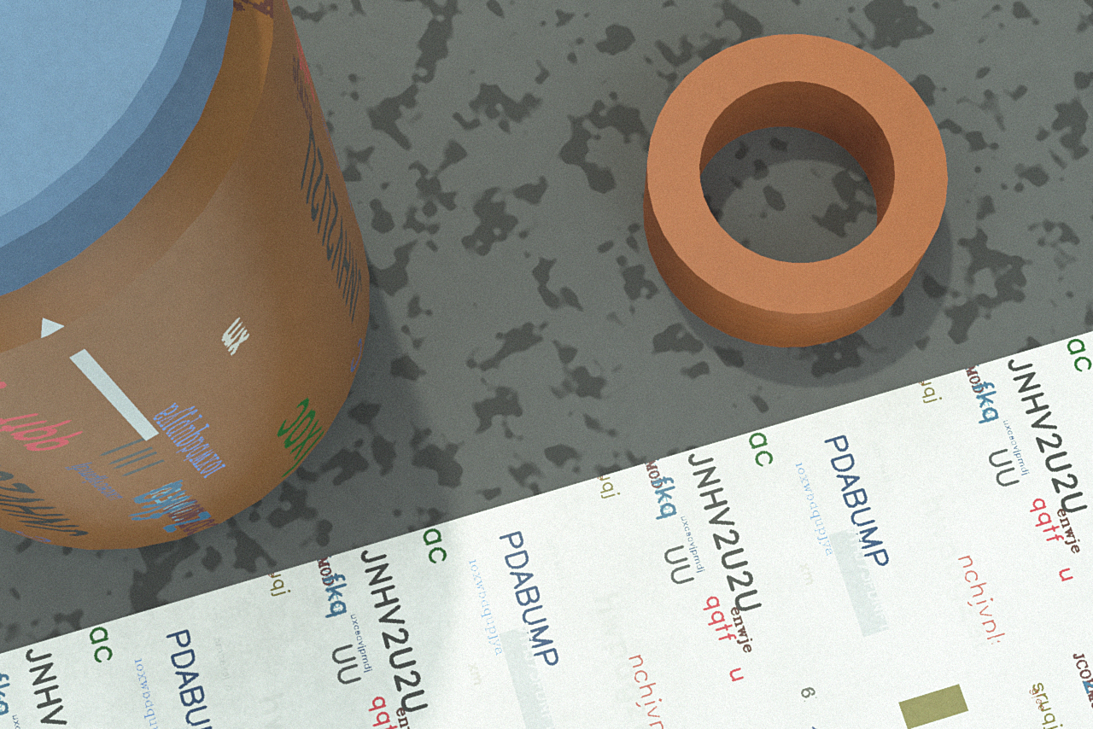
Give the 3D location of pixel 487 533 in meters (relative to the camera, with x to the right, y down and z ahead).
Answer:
(-0.010, 0.028, 0.312)

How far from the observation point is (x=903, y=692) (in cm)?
30.4

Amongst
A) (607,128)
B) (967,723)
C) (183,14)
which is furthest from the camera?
(607,128)

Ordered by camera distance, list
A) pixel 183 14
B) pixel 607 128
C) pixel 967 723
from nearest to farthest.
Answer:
pixel 183 14
pixel 967 723
pixel 607 128

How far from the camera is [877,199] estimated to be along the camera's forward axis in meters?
0.326

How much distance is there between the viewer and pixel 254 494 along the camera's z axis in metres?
0.304

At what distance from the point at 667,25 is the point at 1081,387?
0.096 meters

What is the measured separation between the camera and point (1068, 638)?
306 millimetres

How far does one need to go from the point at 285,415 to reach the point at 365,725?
5.5 centimetres

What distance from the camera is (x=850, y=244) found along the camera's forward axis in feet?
1.069

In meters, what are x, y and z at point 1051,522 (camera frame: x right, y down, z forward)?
(0.083, 0.026, 0.312)

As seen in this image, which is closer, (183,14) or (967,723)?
(183,14)

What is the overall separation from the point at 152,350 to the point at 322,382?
6.8cm

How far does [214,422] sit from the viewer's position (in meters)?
0.264

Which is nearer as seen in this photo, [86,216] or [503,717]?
[86,216]

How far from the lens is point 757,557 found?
31.1 centimetres

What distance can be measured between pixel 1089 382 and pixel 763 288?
0.060 m

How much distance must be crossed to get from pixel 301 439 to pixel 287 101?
0.085 meters

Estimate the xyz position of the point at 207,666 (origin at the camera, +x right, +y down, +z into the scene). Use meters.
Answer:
(-0.055, 0.049, 0.307)

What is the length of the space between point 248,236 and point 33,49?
0.042 metres

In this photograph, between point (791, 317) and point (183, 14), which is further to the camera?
point (791, 317)

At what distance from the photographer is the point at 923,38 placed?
336 mm

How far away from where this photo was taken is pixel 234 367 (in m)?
0.252
